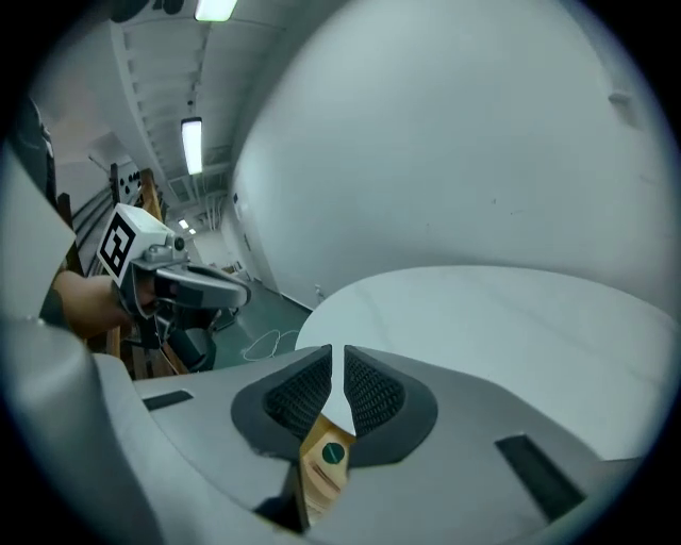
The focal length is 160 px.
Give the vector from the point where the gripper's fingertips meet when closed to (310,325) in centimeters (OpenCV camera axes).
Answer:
(-8.1, 10.4, 34.3)

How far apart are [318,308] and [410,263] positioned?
47.3 cm

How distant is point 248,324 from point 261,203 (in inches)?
62.93

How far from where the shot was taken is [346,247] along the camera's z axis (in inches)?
39.46

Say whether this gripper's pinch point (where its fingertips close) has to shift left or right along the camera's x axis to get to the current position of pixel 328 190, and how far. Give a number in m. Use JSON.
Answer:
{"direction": "left", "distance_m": 0.066}

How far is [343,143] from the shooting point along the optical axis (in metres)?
0.69

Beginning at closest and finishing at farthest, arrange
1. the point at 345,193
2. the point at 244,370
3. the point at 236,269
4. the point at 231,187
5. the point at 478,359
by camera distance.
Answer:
the point at 244,370
the point at 478,359
the point at 345,193
the point at 231,187
the point at 236,269

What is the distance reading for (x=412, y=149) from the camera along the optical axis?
498mm

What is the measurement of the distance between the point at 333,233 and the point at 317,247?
0.807 ft

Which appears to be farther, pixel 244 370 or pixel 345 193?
pixel 345 193

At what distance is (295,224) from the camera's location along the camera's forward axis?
1.34 m

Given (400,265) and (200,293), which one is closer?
(200,293)

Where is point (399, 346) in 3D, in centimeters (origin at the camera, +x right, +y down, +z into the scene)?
(12.3, 15.8, 30.6)

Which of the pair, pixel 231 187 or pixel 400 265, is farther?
pixel 231 187

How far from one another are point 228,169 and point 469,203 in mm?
3509

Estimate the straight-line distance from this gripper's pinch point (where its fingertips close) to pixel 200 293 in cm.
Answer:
13.6

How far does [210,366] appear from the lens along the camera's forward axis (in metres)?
1.23

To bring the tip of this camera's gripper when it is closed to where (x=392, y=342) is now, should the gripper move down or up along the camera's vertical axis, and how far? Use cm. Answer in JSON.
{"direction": "down", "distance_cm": 10.1}

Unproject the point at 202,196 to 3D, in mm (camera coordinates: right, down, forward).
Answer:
(-3078, -1672, 2743)

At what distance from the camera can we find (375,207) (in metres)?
0.73

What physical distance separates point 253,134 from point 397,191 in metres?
1.74

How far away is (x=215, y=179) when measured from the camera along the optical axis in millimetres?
2588

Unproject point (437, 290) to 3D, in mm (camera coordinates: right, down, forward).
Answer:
(294, 57, 441)

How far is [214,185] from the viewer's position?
2778 millimetres

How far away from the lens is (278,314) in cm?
206.7

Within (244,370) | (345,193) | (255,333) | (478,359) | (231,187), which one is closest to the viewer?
(244,370)

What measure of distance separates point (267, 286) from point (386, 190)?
3.02 meters
